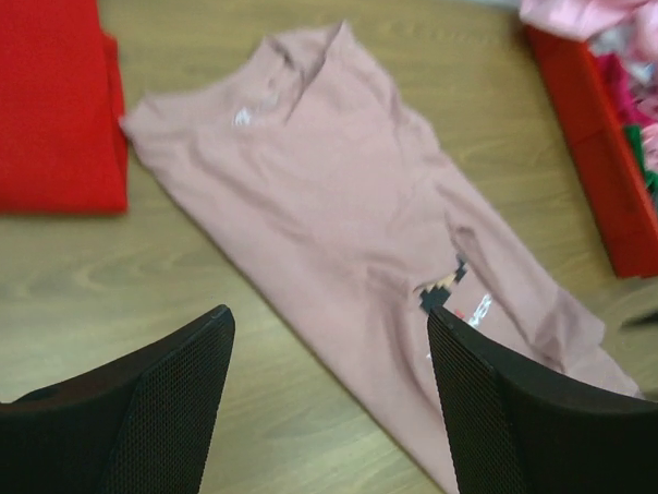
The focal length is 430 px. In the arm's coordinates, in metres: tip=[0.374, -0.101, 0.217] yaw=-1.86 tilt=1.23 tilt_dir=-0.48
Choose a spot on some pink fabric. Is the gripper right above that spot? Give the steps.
Pink fabric: at (323, 184)
Going straight down, the gripper lands at: (211, 358)
Offset right in the picture ≈ 0.083 m
Offset up in the picture ≈ 0.159 m
Picture right, in the arm's axes = (cos(yaw), sin(yaw)) = (cos(-1.86), sin(-1.86)) = (-0.285, -0.958)
Picture up, in the arm's axes = (-sin(yaw), cos(yaw)) = (0.958, -0.285)
Move = offset right × picture right + offset up × picture up = 0.083 × (-0.285, -0.958) + 0.159 × (0.958, -0.285) = (0.129, -0.125) m
New position = tip + move = (0.374, -0.101) + (0.129, -0.125) = (0.503, -0.226) m
Length of the move = √(0.129² + (-0.125)²) = 0.180 m
Lined up (within 0.02 m)? 0.180 ≥ 0.02, so no
